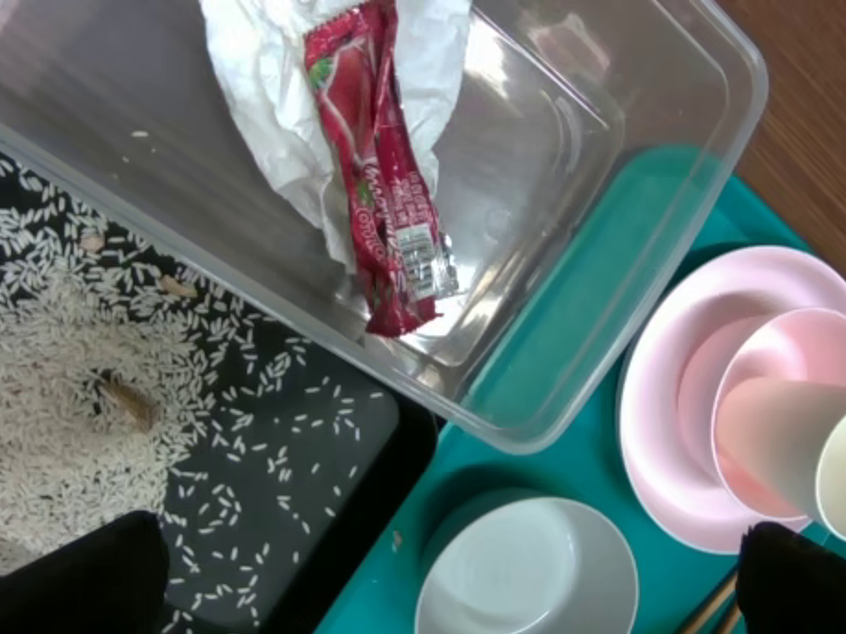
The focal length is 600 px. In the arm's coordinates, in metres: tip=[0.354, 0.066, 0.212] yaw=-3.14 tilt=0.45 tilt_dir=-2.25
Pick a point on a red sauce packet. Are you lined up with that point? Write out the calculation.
Red sauce packet: at (402, 260)
Spot straight below the gripper: (328, 352)
Offset right in the image: about 0.030 m
Offset up in the image: about 0.046 m
Image right, in the arm's axes = (cos(yaw), sin(yaw)) = (cos(-3.14), sin(-3.14)) = (-1.000, -0.002)
Image up, in the arm's axes = (-sin(yaw), cos(yaw)) = (0.002, -1.000)
Move = offset right * image right + offset up * image up = 0.030 * (-1.000, -0.002) + 0.046 * (0.002, -1.000) = (-0.030, -0.046) m
Target = tip + move = (0.354, 0.066) + (-0.030, -0.046) = (0.324, 0.020) m
Length of the move = sqrt((-0.030)^2 + (-0.046)^2) = 0.055 m
Lined up (within 0.02 m)? 0.055 >= 0.02, so no
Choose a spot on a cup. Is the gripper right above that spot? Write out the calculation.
Cup: at (832, 443)
Spot straight below the gripper: (328, 352)
Offset right in the image: about 0.224 m
Offset up in the image: about -0.036 m
Image right, in the arm's axes = (cos(yaw), sin(yaw)) = (cos(-3.14), sin(-3.14)) = (-1.000, -0.002)
Image up, in the arm's axes = (-sin(yaw), cos(yaw)) = (0.002, -1.000)
Move = offset right * image right + offset up * image up = 0.224 * (-1.000, -0.002) + (-0.036) * (0.002, -1.000) = (-0.224, 0.036) m
Target = tip + move = (0.354, 0.066) + (-0.224, 0.036) = (0.130, 0.102) m
Length of the move = sqrt((-0.224)^2 + 0.036^2) = 0.227 m
Lined up (within 0.02 m)? 0.227 >= 0.02, so no
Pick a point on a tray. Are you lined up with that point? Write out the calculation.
Tray: at (574, 470)
Spot straight below the gripper: (328, 352)
Offset right in the image: about 0.139 m
Offset up in the image: about -0.074 m
Image right, in the arm's axes = (cos(yaw), sin(yaw)) = (cos(-3.14), sin(-3.14)) = (-1.000, -0.002)
Image up, in the arm's axes = (-sin(yaw), cos(yaw)) = (0.002, -1.000)
Move = offset right * image right + offset up * image up = 0.139 * (-1.000, -0.002) + (-0.074) * (0.002, -1.000) = (-0.139, 0.074) m
Target = tip + move = (0.354, 0.066) + (-0.139, 0.074) = (0.215, 0.140) m
Length of the move = sqrt((-0.139)^2 + 0.074^2) = 0.157 m
Lined up (within 0.02 m)? 0.157 >= 0.02, so no
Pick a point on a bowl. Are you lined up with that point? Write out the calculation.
Bowl: at (529, 590)
Spot straight below the gripper: (328, 352)
Offset right in the image: about 0.112 m
Offset up in the image: about -0.142 m
Image right, in the arm's axes = (cos(yaw), sin(yaw)) = (cos(-3.14), sin(-3.14)) = (-1.000, -0.002)
Image up, in the arm's axes = (-sin(yaw), cos(yaw)) = (0.002, -1.000)
Move = offset right * image right + offset up * image up = 0.112 * (-1.000, -0.002) + (-0.142) * (0.002, -1.000) = (-0.112, 0.142) m
Target = tip + move = (0.354, 0.066) + (-0.112, 0.142) = (0.242, 0.208) m
Length of the move = sqrt((-0.112)^2 + 0.142^2) = 0.181 m
Lined up (within 0.02 m)? 0.181 >= 0.02, so no
